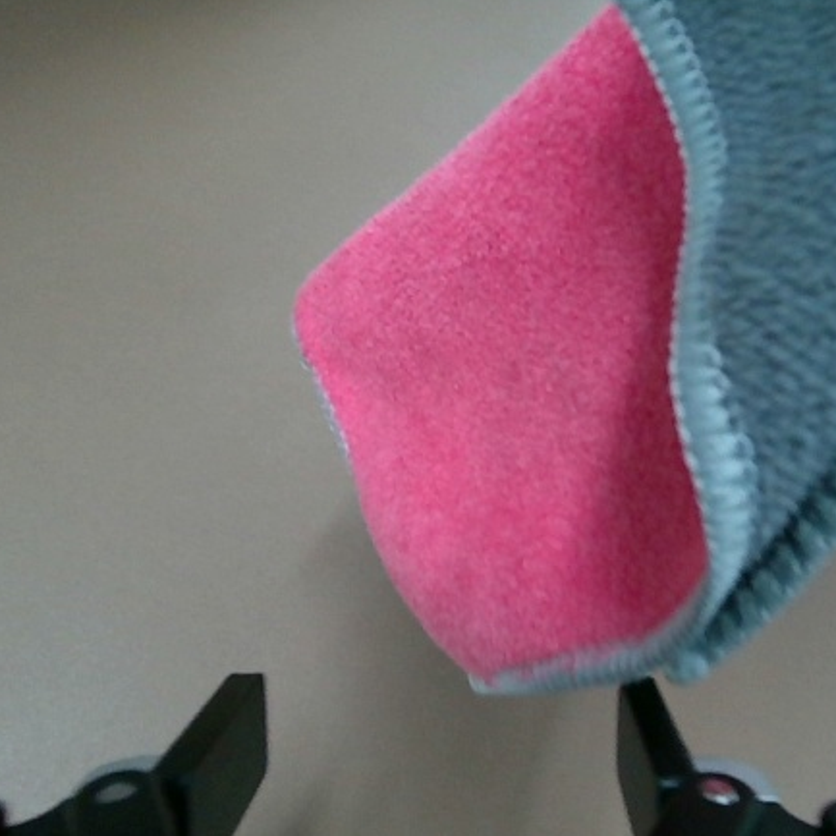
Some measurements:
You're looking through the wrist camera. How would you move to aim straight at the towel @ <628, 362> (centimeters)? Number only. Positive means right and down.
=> [+3.4, -7.5]
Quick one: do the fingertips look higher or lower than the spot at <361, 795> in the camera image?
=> higher
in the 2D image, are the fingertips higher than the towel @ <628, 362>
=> no
